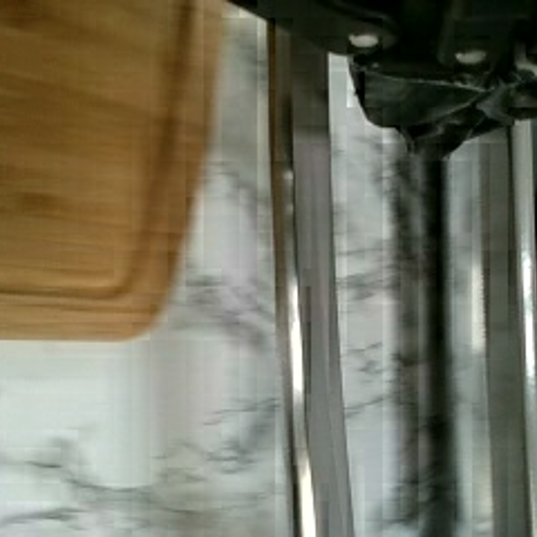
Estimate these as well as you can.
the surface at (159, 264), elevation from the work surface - 2.1 centimeters.
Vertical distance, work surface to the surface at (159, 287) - 2.1 centimeters.
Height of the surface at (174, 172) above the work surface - 2.0 centimeters.
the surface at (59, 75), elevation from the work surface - 2.1 centimeters.
